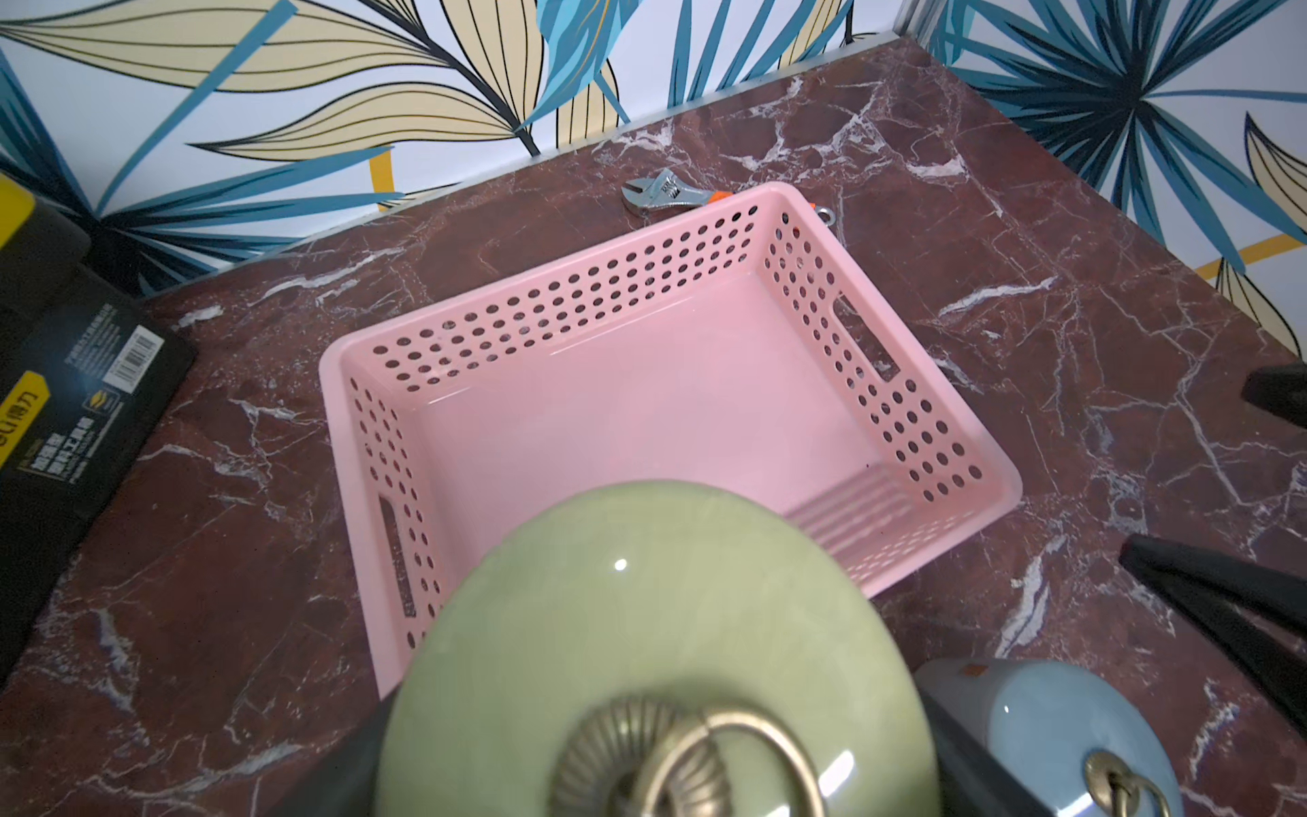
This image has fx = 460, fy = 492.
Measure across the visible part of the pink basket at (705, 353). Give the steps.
Real size ≈ 35.0 cm
Edges: (340, 486), (935, 366)
Size in the image = sqrt((935 - 340)^2 + (486 - 366)^2) = 607 px
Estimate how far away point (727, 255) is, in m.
0.380
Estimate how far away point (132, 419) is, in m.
0.322
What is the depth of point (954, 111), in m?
0.518
